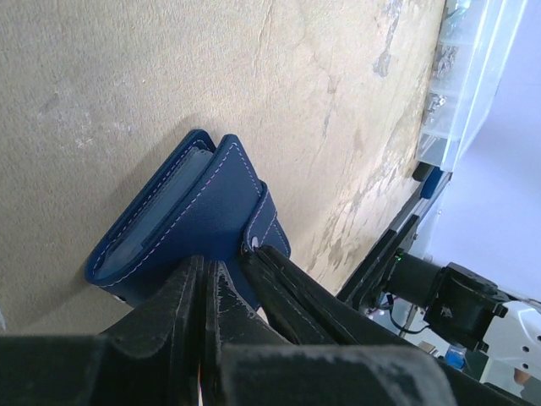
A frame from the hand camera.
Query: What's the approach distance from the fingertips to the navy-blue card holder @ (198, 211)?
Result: Approximately 1.0cm
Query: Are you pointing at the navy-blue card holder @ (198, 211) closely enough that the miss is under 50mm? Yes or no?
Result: Yes
